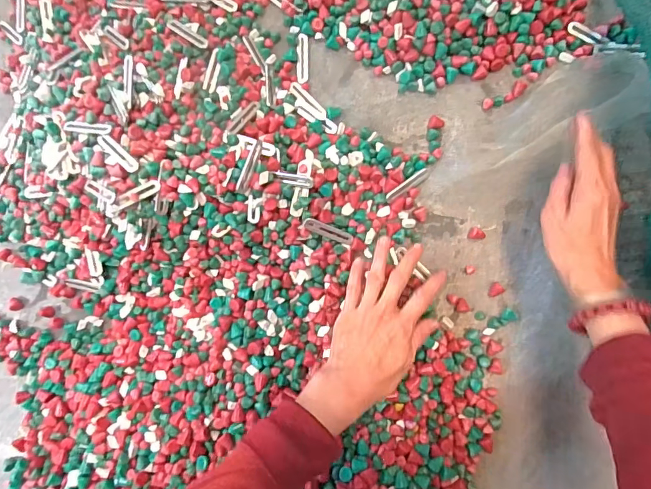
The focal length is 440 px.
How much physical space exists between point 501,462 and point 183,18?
60.8 centimetres

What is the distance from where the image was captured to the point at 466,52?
1.593 feet

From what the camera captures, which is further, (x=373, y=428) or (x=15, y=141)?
(x=15, y=141)

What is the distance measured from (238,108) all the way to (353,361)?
0.301 metres

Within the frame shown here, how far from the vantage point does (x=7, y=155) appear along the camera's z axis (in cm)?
53.2

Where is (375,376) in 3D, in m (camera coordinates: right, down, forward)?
(0.045, 0.117, 0.386)

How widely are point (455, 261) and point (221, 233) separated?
256mm

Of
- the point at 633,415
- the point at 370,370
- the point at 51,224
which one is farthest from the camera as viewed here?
the point at 51,224

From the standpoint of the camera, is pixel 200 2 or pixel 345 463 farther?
pixel 200 2

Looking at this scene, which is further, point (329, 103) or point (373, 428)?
point (329, 103)

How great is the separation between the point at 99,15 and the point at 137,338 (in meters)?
0.399

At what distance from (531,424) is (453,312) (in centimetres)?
13.7

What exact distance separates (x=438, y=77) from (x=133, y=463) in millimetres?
531

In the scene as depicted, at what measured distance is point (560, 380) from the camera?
455 millimetres

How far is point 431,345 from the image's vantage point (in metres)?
0.461

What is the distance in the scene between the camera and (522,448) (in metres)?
0.452

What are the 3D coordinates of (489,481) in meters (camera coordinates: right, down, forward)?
(0.168, 0.243, 0.448)

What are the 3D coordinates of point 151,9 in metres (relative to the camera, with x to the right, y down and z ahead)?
(-0.212, -0.286, 0.527)

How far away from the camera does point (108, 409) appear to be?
1.556ft

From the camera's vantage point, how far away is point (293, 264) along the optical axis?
484 millimetres

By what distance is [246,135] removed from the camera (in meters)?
0.472

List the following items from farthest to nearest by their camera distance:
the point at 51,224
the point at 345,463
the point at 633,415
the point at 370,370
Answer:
the point at 51,224, the point at 345,463, the point at 370,370, the point at 633,415

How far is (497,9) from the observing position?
0.470 meters
